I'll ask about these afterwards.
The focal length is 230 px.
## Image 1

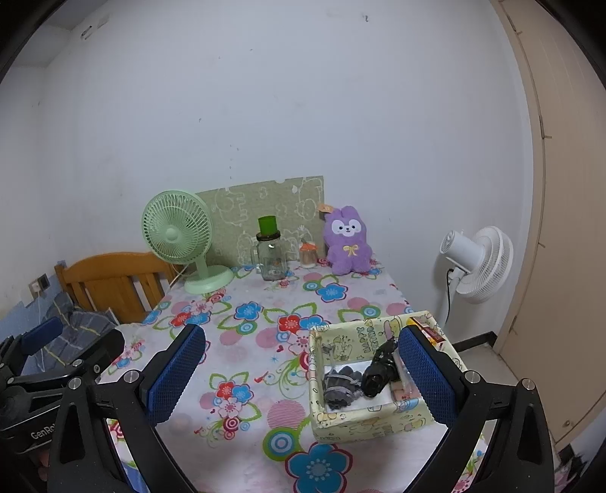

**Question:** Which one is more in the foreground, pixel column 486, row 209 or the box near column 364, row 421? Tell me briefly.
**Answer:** Should be the box near column 364, row 421.

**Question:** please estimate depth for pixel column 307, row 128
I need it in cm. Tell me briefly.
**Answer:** Roughly 64.8 cm from the viewpoint.

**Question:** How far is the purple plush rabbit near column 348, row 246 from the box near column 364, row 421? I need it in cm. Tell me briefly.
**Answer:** 51.8 cm

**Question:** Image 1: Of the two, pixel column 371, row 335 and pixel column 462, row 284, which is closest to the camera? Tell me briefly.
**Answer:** The closer one is pixel column 371, row 335.

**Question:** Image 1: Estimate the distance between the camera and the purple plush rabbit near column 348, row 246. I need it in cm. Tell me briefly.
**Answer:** That's 66.6 cm.

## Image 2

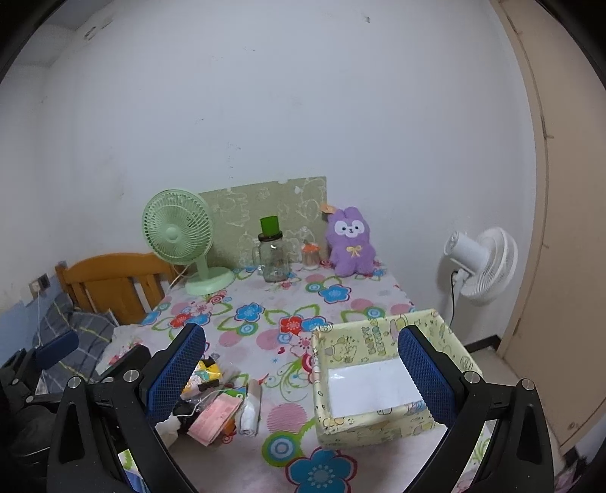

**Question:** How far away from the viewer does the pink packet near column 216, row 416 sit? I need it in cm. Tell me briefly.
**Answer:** Close to 25.0 cm.

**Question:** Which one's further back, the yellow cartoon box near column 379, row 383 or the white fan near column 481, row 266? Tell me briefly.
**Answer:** My answer is the white fan.

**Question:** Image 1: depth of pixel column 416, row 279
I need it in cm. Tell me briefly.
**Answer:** It's roughly 86.1 cm from the lens.

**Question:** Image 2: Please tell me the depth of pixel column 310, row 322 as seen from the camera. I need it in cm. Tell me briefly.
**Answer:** It's about 48.8 cm away.

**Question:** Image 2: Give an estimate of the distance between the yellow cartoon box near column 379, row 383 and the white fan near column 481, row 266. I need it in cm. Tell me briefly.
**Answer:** Best guess: 59.1 cm.

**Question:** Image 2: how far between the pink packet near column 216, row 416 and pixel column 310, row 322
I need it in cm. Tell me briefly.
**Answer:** ~28.4 cm

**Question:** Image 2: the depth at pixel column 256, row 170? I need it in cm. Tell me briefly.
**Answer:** 69.5 cm from the camera.

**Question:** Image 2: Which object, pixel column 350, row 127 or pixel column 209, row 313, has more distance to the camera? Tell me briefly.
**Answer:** Pixel column 350, row 127.

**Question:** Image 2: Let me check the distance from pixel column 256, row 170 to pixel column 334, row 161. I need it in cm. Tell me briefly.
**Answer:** I'd say 25.1 cm.

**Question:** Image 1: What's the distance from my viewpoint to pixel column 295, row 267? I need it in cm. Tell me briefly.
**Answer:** Roughly 76.9 cm from the viewpoint.

